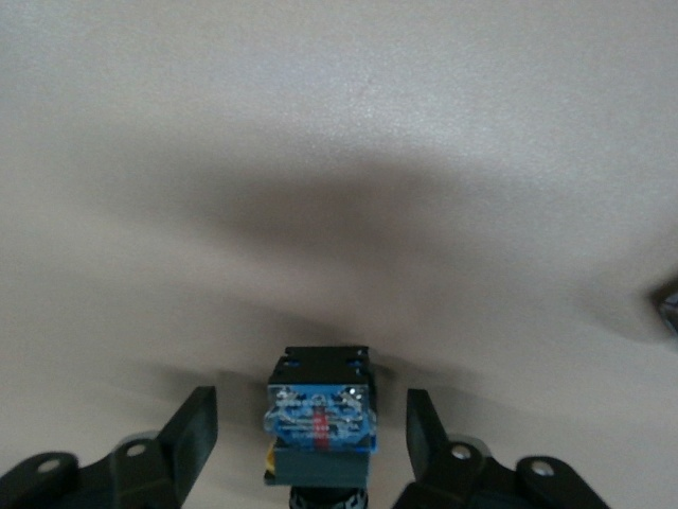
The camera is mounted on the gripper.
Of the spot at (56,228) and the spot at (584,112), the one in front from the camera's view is the spot at (584,112).
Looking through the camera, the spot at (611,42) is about 12.6 centimeters away.
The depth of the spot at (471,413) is 15.9 centimeters.
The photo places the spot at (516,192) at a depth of 13.8 centimeters.
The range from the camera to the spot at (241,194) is 14.6 centimeters.
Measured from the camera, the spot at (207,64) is 13.7 centimeters away.
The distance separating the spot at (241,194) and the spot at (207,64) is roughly 4.5 centimeters.
